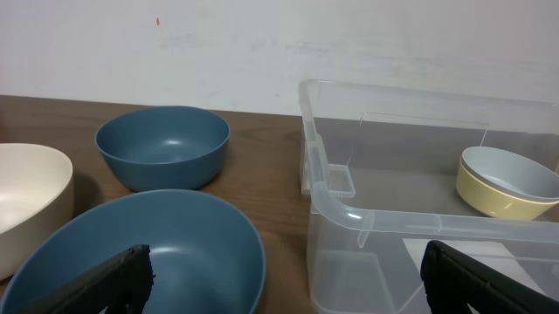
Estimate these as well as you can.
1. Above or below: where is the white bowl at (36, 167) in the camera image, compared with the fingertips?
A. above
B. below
A
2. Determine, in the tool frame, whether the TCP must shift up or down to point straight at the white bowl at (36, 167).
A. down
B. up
A
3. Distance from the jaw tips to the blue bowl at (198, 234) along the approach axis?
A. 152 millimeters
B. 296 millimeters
A
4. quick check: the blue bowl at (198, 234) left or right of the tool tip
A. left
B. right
A
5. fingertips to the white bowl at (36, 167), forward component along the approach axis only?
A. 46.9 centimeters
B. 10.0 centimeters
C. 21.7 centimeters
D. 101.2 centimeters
C
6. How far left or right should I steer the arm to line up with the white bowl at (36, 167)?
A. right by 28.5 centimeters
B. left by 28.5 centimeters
B
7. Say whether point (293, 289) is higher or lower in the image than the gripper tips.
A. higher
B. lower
B
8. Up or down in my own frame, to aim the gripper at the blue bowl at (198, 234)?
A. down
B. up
A
